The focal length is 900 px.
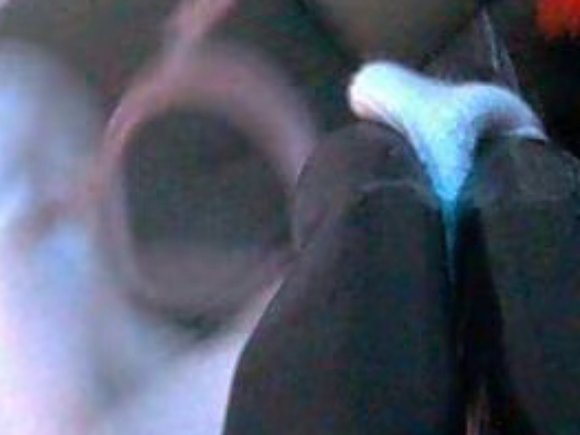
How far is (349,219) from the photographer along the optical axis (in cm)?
7.3

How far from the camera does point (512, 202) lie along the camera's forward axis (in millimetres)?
75

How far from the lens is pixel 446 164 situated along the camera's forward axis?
8.7cm

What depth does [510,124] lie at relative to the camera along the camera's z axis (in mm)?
96

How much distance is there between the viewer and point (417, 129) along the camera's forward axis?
0.305 feet

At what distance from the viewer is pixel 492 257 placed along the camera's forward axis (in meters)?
0.07

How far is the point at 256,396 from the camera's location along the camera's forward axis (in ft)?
0.21

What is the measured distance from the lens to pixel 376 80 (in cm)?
10.1
